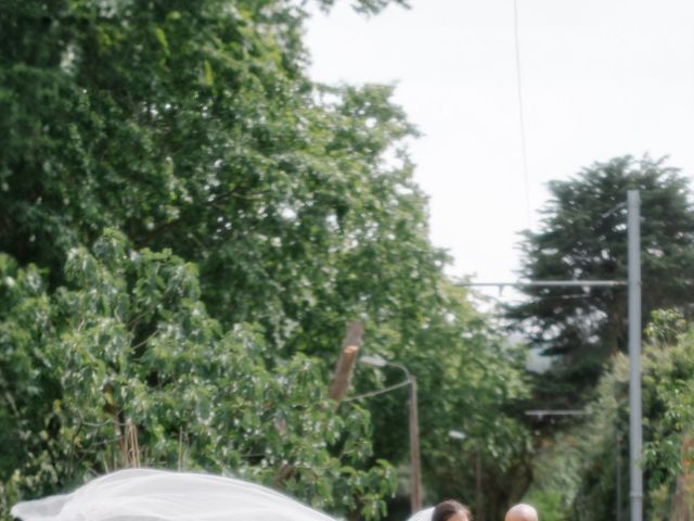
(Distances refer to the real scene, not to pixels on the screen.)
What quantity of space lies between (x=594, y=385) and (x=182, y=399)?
30714mm

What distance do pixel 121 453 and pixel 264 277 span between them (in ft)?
21.6

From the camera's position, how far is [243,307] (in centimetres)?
2395

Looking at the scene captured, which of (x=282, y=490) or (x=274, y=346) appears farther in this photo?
(x=274, y=346)

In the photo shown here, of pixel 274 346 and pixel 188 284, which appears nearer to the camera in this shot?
pixel 188 284

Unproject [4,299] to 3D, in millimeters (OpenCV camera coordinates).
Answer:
(-4433, 499, 20594)

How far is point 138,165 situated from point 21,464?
4556 millimetres

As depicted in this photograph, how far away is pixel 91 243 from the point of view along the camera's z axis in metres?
23.6

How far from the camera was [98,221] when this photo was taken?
22.5m

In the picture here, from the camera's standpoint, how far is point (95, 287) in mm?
18594

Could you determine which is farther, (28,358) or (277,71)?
(277,71)

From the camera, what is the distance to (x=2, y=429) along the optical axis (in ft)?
72.0

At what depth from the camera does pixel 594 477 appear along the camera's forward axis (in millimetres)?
45250

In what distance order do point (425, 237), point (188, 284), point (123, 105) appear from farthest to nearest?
point (425, 237) → point (123, 105) → point (188, 284)

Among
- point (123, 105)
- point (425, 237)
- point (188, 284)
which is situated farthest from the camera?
point (425, 237)

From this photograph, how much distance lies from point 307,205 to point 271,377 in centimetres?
602

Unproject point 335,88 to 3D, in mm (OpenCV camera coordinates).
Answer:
(-209, -3149, 29125)

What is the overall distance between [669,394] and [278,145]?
8.70 metres

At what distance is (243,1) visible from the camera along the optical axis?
21.8 metres

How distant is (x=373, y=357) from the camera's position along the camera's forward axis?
2756 centimetres

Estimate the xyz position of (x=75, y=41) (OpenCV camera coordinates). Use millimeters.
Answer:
(-3640, -2928, 21297)

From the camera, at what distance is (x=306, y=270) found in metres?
25.4

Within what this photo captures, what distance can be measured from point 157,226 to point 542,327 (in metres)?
23.3
